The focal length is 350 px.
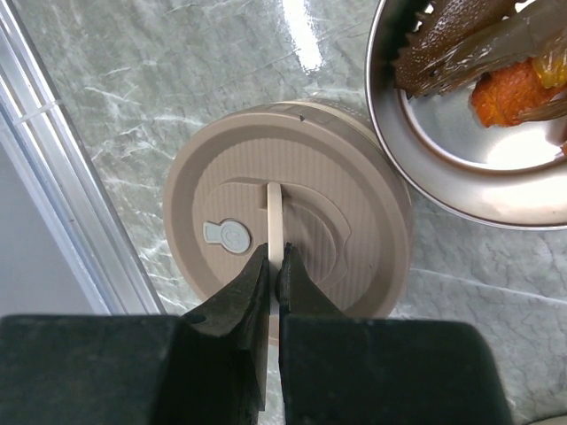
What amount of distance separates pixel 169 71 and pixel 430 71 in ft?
0.54

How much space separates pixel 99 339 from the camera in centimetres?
3.2

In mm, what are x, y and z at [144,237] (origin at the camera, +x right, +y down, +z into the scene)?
(-124, 23, 296)

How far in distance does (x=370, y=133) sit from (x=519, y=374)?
19.0 cm

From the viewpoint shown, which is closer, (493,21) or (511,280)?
(493,21)

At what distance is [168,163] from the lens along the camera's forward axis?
25.8 cm

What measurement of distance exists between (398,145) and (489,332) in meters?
0.14

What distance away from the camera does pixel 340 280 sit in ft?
0.50

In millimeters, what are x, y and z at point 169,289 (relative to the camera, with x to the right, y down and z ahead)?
(-107, 70, 309)

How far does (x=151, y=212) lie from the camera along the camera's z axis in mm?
283

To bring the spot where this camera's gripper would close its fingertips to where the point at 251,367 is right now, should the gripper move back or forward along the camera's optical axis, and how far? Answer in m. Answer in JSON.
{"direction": "back", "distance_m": 0.080}

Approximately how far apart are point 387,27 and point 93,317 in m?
0.14

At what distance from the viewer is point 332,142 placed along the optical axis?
12.6 cm

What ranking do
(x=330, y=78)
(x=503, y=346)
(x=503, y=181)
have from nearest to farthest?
(x=503, y=181), (x=330, y=78), (x=503, y=346)

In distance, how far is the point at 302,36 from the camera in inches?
7.56

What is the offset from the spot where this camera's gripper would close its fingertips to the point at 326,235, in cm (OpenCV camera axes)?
(2.0, -0.8, -0.5)

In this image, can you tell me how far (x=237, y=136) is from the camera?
0.14 metres

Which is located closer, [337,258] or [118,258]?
[337,258]

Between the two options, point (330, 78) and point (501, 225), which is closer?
point (501, 225)

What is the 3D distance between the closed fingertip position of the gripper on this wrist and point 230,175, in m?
0.04

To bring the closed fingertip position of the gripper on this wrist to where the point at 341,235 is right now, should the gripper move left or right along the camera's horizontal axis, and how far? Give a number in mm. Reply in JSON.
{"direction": "right", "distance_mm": 26}

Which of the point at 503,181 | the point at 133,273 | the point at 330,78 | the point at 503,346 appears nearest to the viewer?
the point at 503,181

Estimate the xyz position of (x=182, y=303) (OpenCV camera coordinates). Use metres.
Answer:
(-0.096, 0.083, 0.310)

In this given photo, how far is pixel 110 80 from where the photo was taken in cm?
25.0

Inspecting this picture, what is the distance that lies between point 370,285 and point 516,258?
10.3cm

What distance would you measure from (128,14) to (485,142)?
0.23 m

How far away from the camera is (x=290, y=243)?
0.15 m
